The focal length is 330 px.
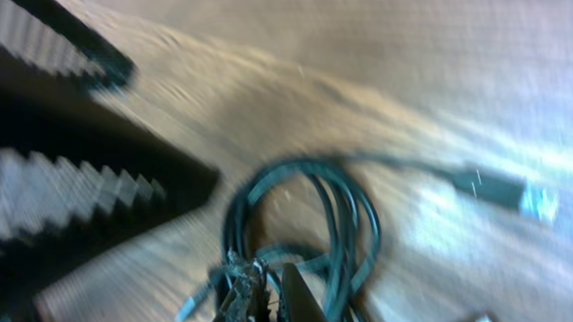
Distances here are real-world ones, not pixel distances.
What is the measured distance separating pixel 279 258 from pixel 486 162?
129 millimetres

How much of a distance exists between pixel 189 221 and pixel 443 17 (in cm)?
22.8

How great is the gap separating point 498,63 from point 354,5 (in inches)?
3.87

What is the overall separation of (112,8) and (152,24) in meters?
0.118

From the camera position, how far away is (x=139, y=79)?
0.350 meters

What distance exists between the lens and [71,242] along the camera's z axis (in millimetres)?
79

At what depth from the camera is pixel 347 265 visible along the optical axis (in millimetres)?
182

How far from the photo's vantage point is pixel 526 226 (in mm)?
147

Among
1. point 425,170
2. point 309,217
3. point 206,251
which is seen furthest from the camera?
point 206,251

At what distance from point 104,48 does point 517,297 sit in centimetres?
21.8

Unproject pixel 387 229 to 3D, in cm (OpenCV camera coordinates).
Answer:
(5.5, 3.8, 17.9)

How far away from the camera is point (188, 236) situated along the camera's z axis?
0.862 ft

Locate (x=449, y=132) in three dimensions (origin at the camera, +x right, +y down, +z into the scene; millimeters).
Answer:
(85, -15, 172)

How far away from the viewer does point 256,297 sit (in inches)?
2.75

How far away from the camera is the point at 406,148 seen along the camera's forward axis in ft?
0.598

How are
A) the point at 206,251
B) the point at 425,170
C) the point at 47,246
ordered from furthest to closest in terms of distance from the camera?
1. the point at 206,251
2. the point at 425,170
3. the point at 47,246

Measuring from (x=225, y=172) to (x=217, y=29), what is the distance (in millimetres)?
135

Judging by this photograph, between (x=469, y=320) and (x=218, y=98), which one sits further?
(x=218, y=98)

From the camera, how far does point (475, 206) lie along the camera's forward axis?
0.159 m

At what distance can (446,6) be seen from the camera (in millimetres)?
185

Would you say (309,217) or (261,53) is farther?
(261,53)

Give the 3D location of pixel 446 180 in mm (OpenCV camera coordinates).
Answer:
(82, 10, 168)

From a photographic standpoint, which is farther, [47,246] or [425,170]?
[425,170]
